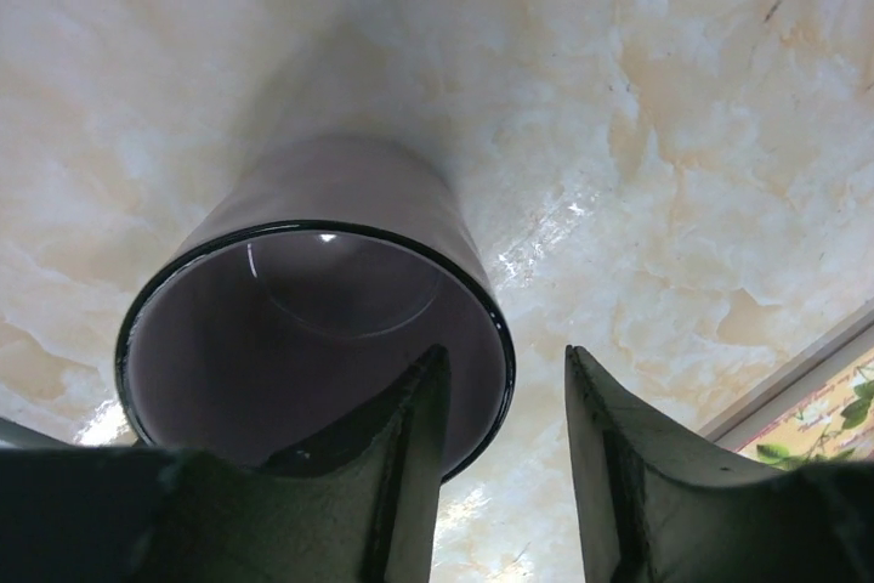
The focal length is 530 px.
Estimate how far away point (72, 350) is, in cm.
19.7
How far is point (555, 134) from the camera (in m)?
0.189
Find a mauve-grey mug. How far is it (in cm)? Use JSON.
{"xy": [324, 278], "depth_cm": 19.9}
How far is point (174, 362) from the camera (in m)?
0.131
